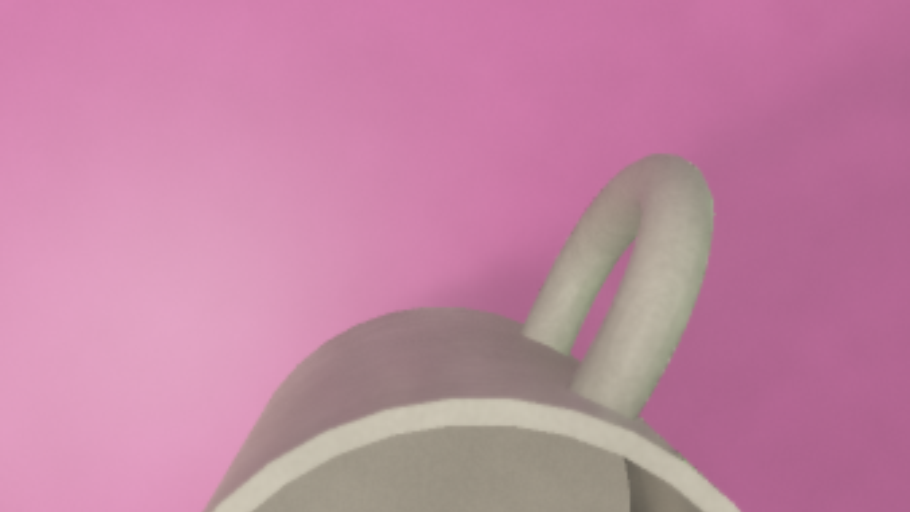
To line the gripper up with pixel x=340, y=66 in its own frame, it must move 10 mm up.
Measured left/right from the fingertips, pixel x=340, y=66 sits 20 mm left.
